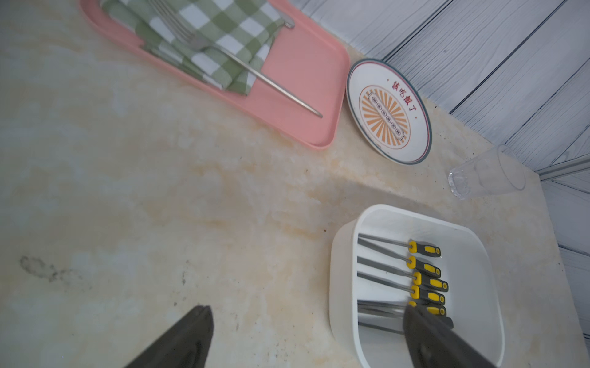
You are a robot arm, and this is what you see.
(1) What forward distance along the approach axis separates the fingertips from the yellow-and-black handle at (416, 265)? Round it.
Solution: Approx. 0.16 meters.
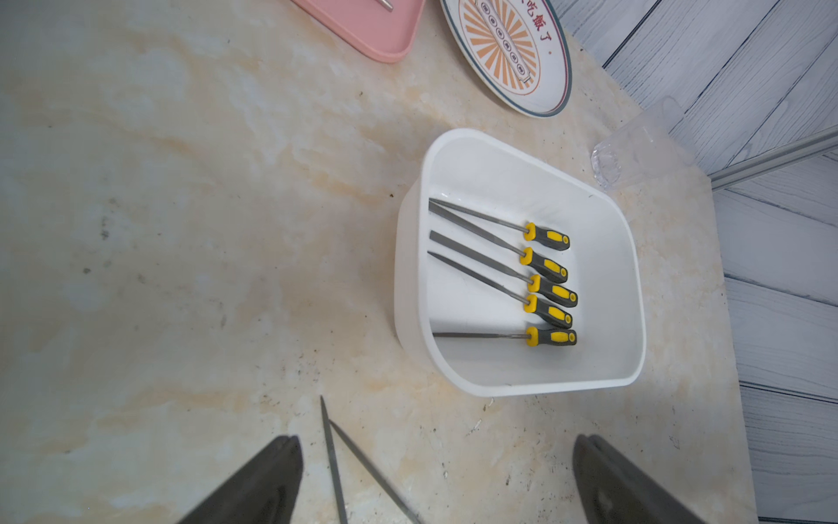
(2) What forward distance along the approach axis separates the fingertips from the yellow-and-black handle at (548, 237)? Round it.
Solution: Approx. 0.22 meters.
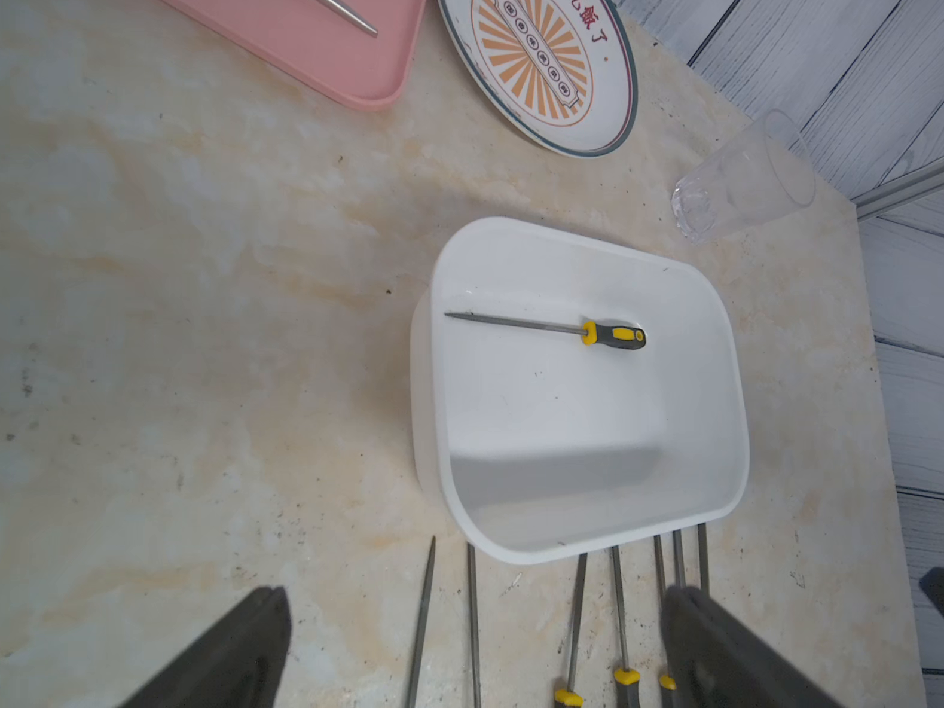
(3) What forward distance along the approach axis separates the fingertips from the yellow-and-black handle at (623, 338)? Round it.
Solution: Approx. 0.22 meters.
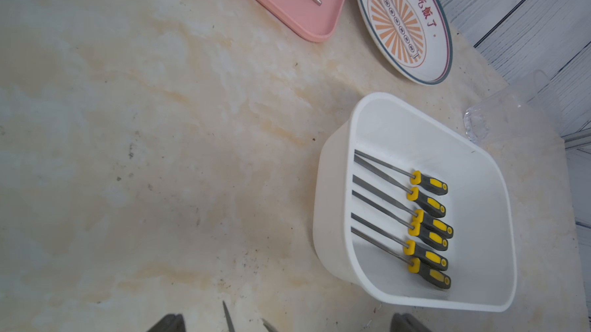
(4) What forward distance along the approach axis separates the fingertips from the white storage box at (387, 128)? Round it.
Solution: Approx. 0.17 meters.
